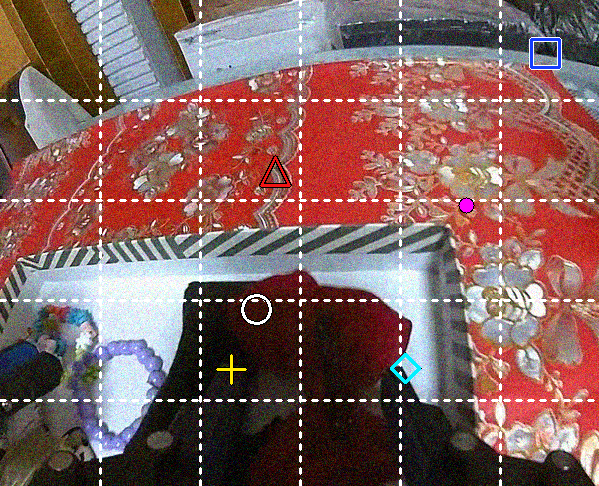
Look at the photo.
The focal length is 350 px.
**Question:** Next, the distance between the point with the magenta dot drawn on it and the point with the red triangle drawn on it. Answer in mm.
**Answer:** ~144 millimetres

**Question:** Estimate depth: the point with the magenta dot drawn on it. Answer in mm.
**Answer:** ~205 millimetres

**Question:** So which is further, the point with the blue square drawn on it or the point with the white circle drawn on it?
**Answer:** The point with the blue square drawn on it

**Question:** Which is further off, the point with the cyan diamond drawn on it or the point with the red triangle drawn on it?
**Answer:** The point with the red triangle drawn on it

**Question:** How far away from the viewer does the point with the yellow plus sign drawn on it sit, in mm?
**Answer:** ~109 millimetres

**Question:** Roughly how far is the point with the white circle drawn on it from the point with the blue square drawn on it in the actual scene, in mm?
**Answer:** ~605 millimetres

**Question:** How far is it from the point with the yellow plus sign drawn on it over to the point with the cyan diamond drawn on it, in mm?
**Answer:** ~84 millimetres

